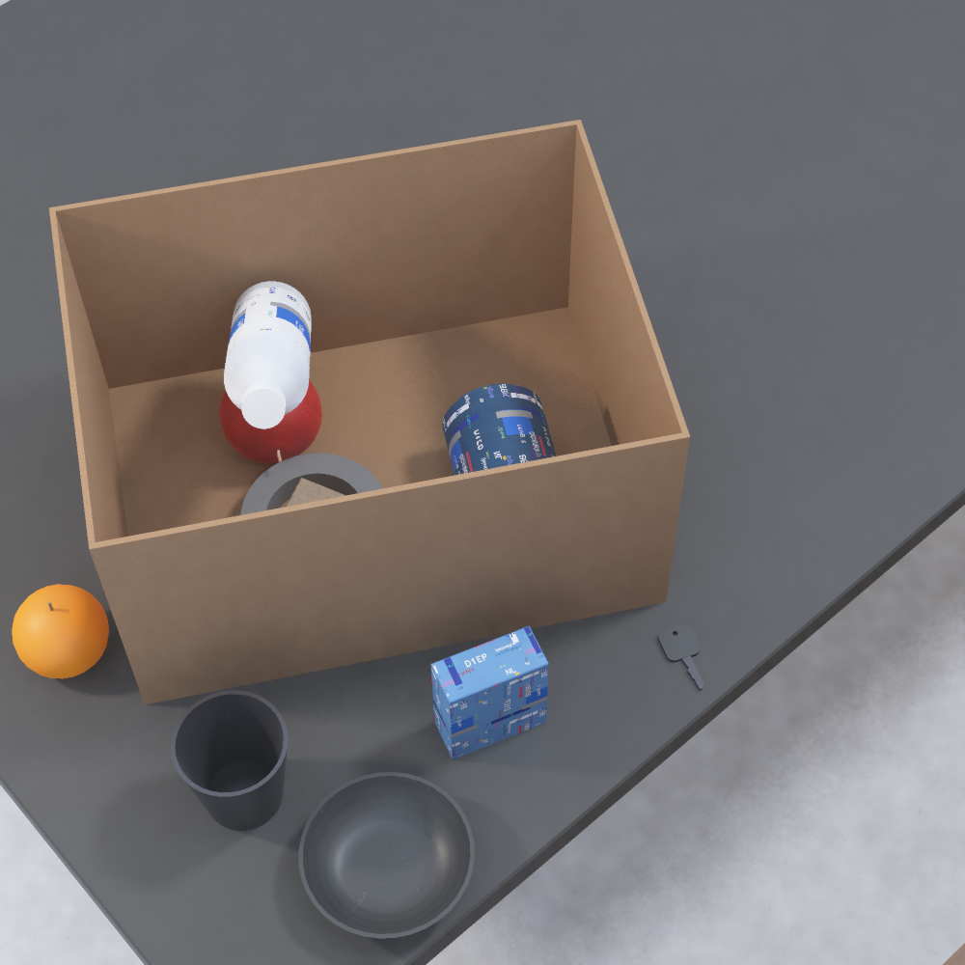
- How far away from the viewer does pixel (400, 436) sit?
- 149 centimetres
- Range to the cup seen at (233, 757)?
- 132 centimetres
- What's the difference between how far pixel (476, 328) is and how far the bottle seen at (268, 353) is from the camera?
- 25 centimetres
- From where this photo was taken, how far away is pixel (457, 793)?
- 132 centimetres
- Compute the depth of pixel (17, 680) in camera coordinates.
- 137 centimetres
